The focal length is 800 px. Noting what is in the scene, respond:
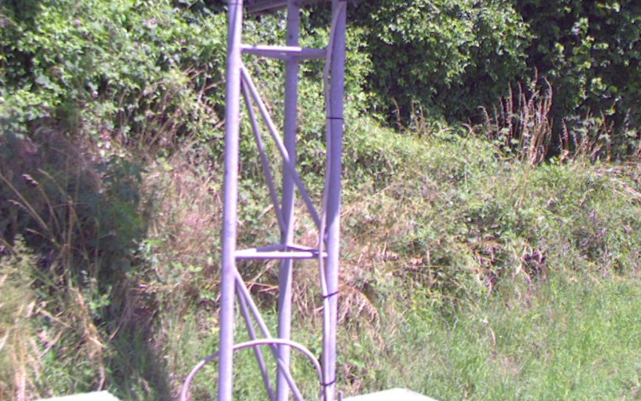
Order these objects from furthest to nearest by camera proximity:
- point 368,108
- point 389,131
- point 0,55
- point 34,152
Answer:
1. point 368,108
2. point 389,131
3. point 0,55
4. point 34,152

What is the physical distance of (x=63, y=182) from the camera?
4852 millimetres

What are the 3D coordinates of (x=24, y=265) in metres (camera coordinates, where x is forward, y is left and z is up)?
(4.20, 1.59, -0.33)

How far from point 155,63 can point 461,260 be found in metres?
2.81

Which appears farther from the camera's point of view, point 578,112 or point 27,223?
point 578,112

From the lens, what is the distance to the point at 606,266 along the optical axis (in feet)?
27.4

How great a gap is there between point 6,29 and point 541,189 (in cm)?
547

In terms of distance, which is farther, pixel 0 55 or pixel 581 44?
pixel 581 44

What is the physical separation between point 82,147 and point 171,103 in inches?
29.5

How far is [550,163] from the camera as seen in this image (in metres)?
9.18

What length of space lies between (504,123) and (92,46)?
6.07 meters

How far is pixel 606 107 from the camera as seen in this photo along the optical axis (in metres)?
9.82

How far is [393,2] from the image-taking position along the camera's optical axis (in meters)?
8.54

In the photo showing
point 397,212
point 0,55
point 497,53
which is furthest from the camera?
point 497,53

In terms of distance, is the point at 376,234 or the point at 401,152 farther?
the point at 401,152

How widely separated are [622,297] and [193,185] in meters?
4.16

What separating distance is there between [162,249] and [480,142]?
4.72m

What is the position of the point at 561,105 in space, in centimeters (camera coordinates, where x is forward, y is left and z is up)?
(993, -294, 113)

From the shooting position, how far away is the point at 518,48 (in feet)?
29.9

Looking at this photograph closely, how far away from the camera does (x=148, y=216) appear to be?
16.8 feet

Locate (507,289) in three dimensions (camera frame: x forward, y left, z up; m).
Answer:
(7.03, -1.61, -0.74)

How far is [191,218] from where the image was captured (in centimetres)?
542

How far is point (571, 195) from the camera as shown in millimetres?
8286
